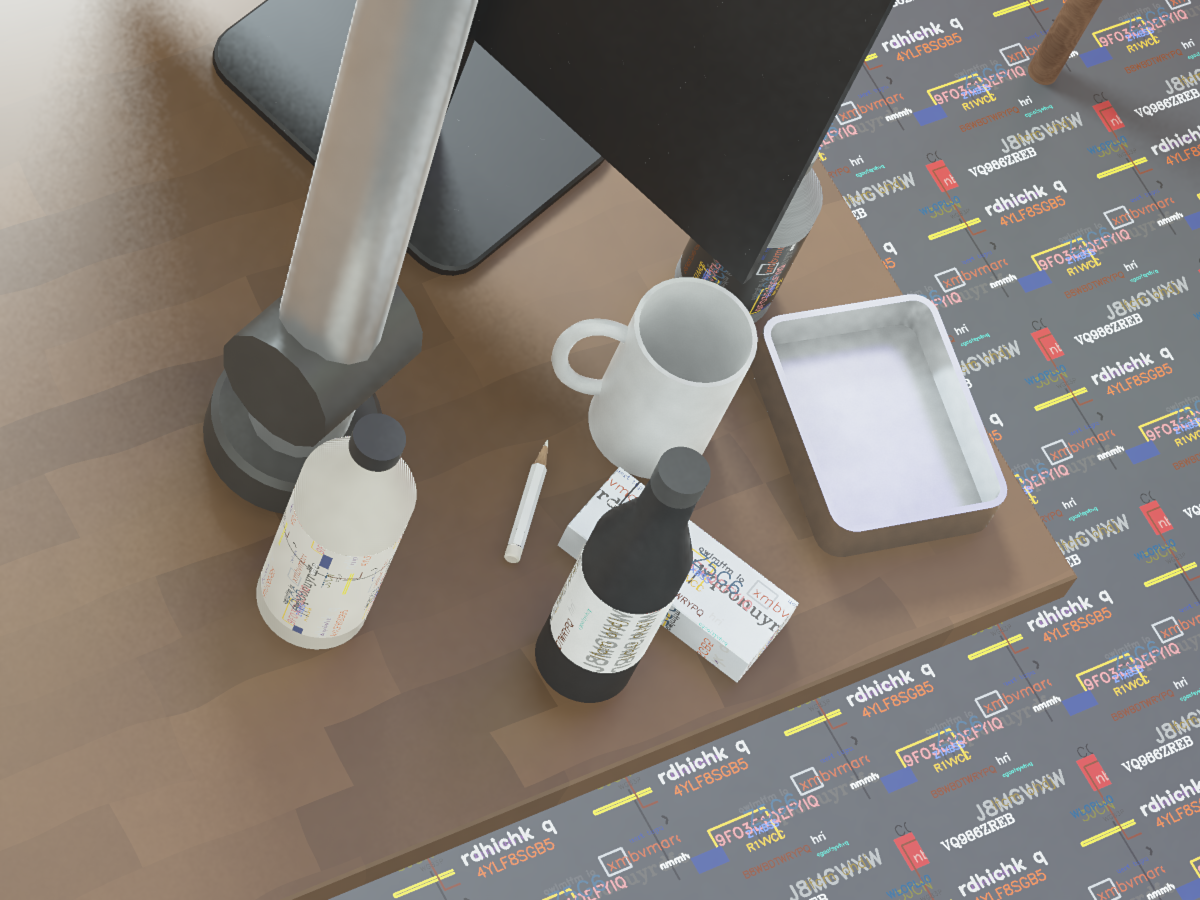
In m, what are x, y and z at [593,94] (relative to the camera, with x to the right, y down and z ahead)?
(-0.004, -0.213, 2.761)

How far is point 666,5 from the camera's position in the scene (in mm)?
2660

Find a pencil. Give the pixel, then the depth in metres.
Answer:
(527, 507), 2.772 metres

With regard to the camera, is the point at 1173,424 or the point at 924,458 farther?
the point at 1173,424

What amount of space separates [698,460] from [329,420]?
226 millimetres

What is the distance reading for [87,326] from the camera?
2769 mm

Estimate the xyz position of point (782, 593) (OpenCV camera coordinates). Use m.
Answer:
(0.109, 0.086, 2.765)

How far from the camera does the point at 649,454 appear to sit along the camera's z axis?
278.9 cm

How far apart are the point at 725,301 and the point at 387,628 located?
0.925 ft

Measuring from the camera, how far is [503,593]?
2.749 metres

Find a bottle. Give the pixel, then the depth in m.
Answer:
[338,536], 2.585 m

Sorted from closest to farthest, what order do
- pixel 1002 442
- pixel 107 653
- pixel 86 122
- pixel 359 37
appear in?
pixel 359 37 → pixel 107 653 → pixel 86 122 → pixel 1002 442

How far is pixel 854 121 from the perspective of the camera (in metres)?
4.113

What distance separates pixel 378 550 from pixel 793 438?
337mm

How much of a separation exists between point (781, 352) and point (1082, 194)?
130.7 cm

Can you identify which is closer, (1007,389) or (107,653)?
(107,653)

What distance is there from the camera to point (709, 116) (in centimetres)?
269.5

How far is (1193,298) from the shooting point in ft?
13.481

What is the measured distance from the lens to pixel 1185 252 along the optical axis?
4.132m
